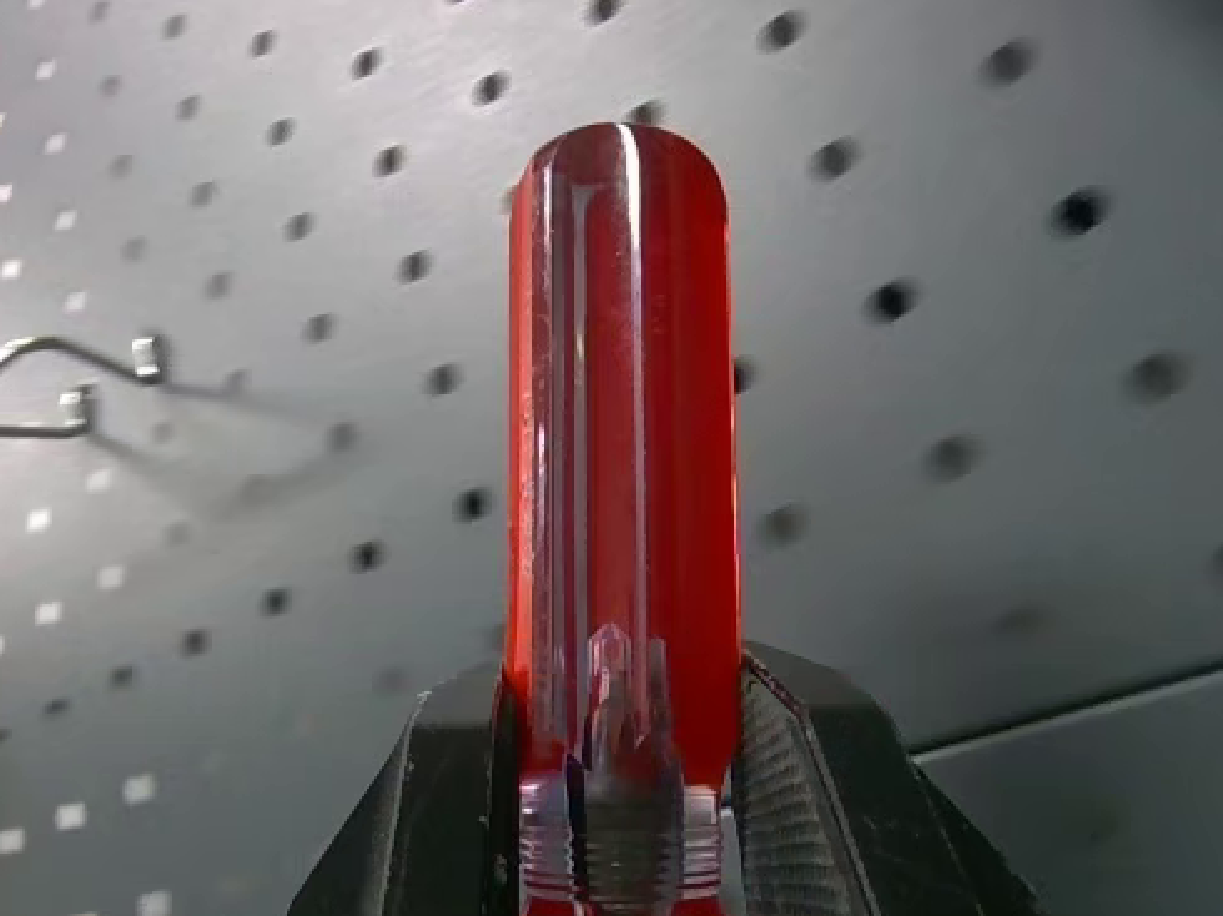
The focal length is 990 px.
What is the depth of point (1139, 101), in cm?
11.9
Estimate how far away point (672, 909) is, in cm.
9.2
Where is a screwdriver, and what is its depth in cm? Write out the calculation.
Position in the image: (622, 642)
Endpoints: (505, 662), (739, 655)
Apparent span = √((739 - 505)² + (662 - 655)²) = 234 px
Physical span ≈ 2.3 cm
Distance from the camera = focal length × physical span / apparent span = 990 × 2.3 / 234 = 9.7 cm
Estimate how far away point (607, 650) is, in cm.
9.3
